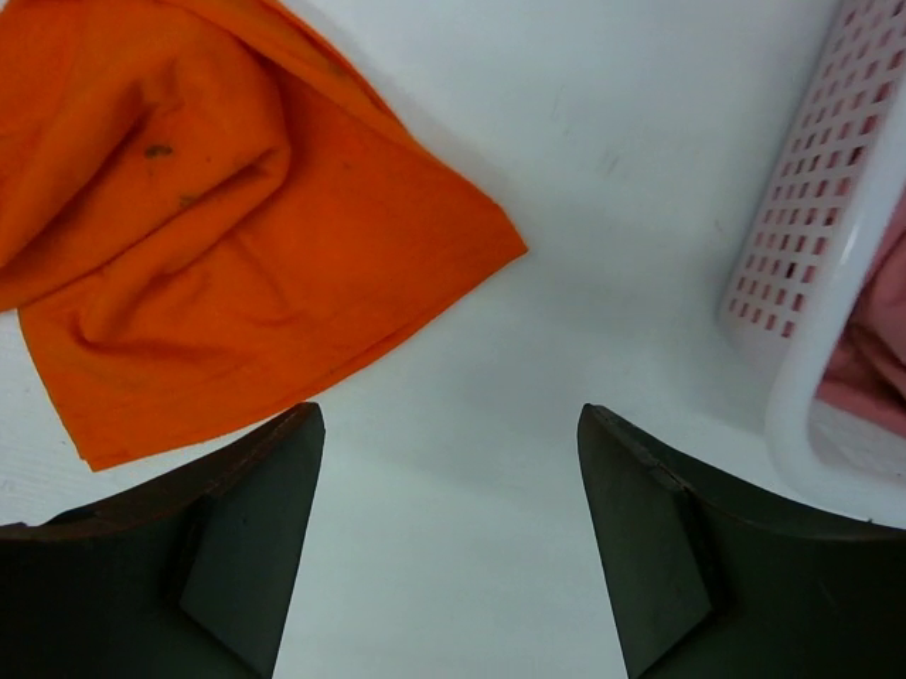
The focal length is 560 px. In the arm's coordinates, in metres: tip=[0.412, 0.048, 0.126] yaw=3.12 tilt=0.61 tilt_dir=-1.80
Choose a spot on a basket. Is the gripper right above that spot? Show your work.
Basket: pixel (838, 180)
Where the gripper would land: (417, 321)
Gap right in the picture: about 0.144 m
Gap up in the picture: about 0.061 m
Picture right, in the arm's axes = (cos(yaw), sin(yaw)) = (cos(3.12), sin(3.12)) = (-1.000, 0.022)
Picture up, in the arm's axes = (-sin(yaw), cos(yaw)) = (-0.022, -1.000)
Move = gap right * picture right + gap up * picture up = 0.144 * (-1.000, 0.022) + 0.061 * (-0.022, -1.000) = (-0.145, -0.058) m
Goal = tip + move = (0.412, 0.048) + (-0.145, -0.058) = (0.267, -0.010) m
Length of the move = sqrt((-0.145)^2 + (-0.058)^2) = 0.156 m
Lined up (within 0.02 m)? 0.156 >= 0.02, so no
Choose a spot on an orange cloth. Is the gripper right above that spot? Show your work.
Orange cloth: pixel (228, 229)
Where the gripper would land: (417, 321)
Gap right in the picture: about -0.076 m
Gap up in the picture: about 0.043 m
Picture right, in the arm's axes = (cos(yaw), sin(yaw)) = (cos(3.12), sin(3.12)) = (-1.000, 0.022)
Picture up, in the arm's axes = (-sin(yaw), cos(yaw)) = (-0.022, -1.000)
Move = gap right * picture right + gap up * picture up = -0.076 * (-1.000, 0.022) + 0.043 * (-0.022, -1.000) = (0.075, -0.045) m
Goal = tip + move = (0.412, 0.048) + (0.075, -0.045) = (0.487, 0.003) m
Length of the move = sqrt(0.075^2 + (-0.045)^2) = 0.087 m
Lined up (within 0.02 m)? 0.087 >= 0.02, so no
